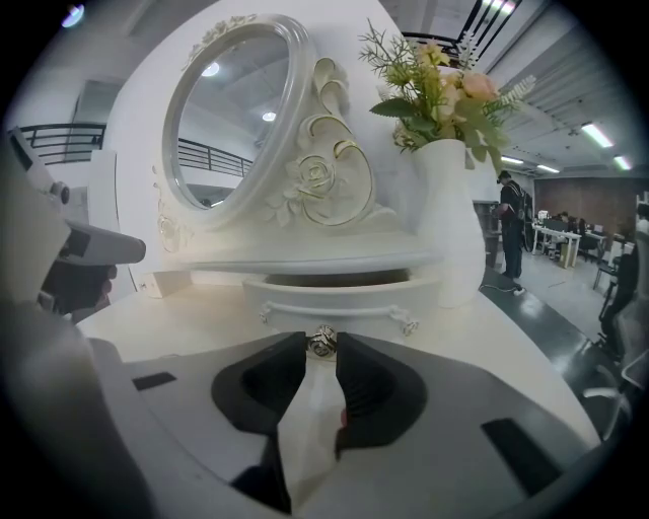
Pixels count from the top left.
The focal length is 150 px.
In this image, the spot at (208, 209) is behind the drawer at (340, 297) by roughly 19.0 centimeters.
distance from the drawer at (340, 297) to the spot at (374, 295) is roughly 2.5 centimeters
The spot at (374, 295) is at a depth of 10.7 centimeters.
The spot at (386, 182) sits 22.4 centimeters from the camera.
